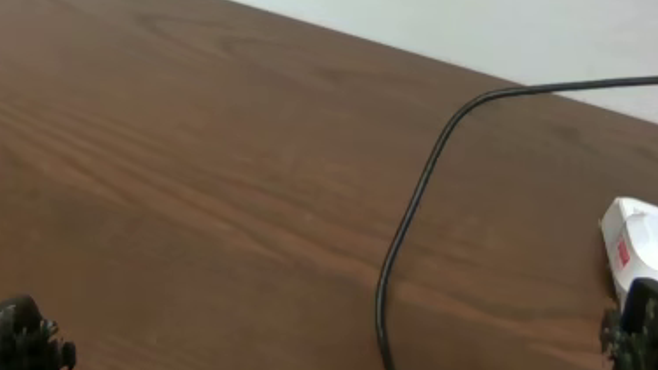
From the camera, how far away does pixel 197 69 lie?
0.492 meters

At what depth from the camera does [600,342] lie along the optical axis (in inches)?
12.88

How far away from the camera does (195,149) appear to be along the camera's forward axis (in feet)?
1.324

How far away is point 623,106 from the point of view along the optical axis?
591 millimetres

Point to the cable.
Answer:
(381, 298)

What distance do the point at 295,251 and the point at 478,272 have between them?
11.2cm

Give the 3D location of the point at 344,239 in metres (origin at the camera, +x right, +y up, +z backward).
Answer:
(0.010, -0.033, -0.359)

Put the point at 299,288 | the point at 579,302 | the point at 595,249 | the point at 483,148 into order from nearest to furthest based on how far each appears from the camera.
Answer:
the point at 299,288, the point at 579,302, the point at 595,249, the point at 483,148

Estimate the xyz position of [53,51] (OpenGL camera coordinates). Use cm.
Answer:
(-23.7, 11.4, -47.5)

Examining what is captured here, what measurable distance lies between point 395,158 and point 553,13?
25.6 cm

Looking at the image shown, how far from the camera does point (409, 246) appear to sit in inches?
14.29

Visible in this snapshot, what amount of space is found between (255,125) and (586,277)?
254 millimetres

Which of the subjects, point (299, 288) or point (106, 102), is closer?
point (299, 288)

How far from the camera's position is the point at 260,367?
27.9cm

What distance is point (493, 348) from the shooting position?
1.025 feet

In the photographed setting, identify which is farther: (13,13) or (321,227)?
(13,13)

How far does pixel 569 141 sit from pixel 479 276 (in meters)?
0.214

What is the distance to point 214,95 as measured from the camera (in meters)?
0.463
